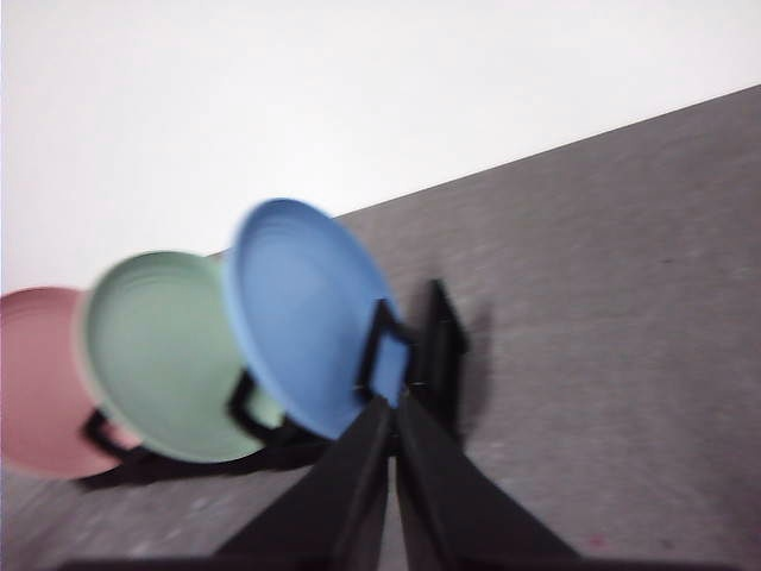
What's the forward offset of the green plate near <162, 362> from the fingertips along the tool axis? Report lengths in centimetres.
roughly 29.5 cm
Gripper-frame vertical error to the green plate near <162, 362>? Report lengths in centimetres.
down: 15.4 cm
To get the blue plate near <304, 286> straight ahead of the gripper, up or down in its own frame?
down
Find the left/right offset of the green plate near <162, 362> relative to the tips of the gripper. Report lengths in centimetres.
left: 19.2 cm
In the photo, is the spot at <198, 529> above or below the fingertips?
below
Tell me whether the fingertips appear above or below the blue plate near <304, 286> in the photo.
below
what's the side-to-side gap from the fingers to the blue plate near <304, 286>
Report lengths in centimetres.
left: 7.0 cm
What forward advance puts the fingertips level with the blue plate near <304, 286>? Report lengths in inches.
roughly 12.0 in
